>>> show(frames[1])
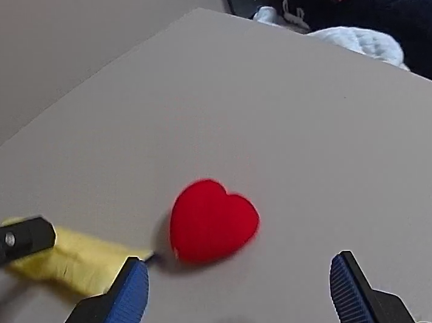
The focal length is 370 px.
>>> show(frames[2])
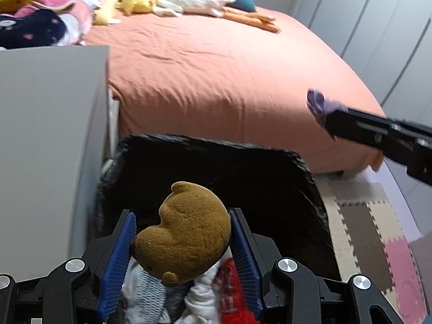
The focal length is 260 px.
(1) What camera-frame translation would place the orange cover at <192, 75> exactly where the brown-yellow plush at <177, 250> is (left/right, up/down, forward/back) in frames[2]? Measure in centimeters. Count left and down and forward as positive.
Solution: [3.7, 36.4, -85.1]
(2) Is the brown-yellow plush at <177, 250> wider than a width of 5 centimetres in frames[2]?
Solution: no
